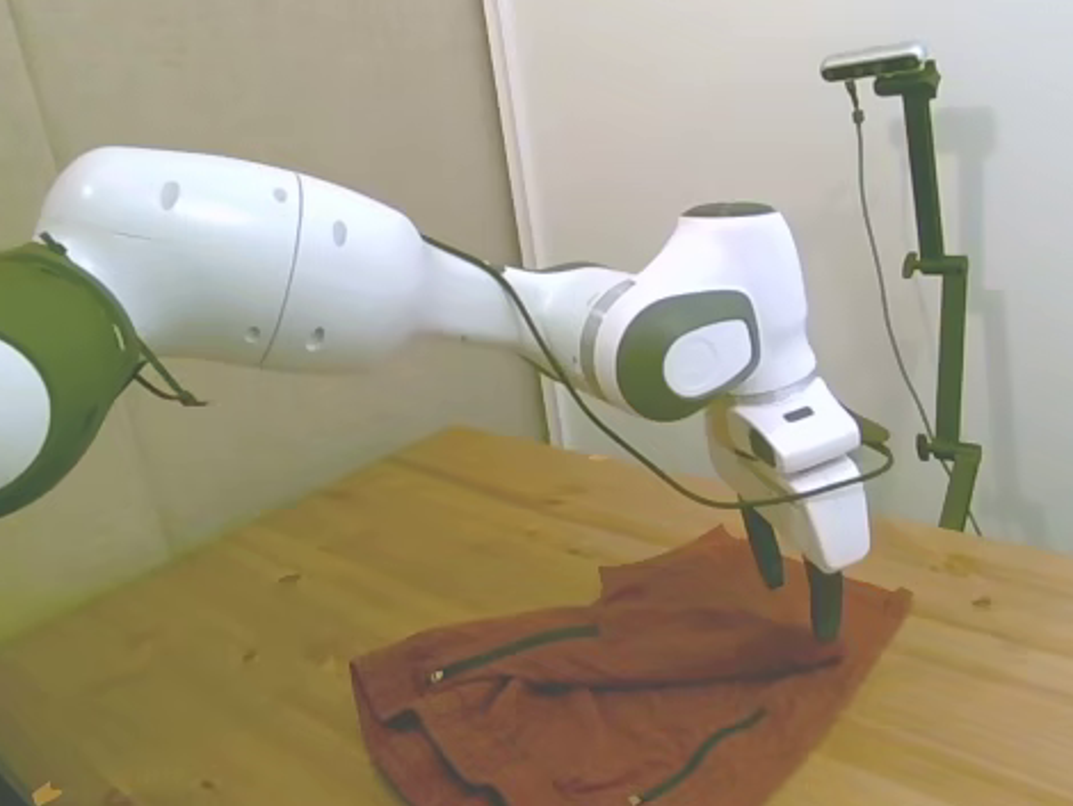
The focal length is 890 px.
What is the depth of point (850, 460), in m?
0.620
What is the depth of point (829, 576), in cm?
67.0
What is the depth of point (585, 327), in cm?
61.5
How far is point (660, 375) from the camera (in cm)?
57.0
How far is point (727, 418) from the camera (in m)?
0.659
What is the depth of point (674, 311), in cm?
57.3
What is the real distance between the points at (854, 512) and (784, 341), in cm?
12.7
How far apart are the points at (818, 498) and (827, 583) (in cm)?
10.3
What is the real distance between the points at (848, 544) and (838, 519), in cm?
2.0
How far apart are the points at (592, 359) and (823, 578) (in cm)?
24.9
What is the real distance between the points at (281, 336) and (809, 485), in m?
0.358
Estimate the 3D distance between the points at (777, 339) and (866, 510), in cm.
13.3
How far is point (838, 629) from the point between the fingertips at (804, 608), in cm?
4.9
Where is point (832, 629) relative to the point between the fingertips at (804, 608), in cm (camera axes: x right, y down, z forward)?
0.9, 0.0, -5.0
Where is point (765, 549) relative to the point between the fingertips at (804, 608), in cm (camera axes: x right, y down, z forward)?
-2.8, -4.4, 2.4
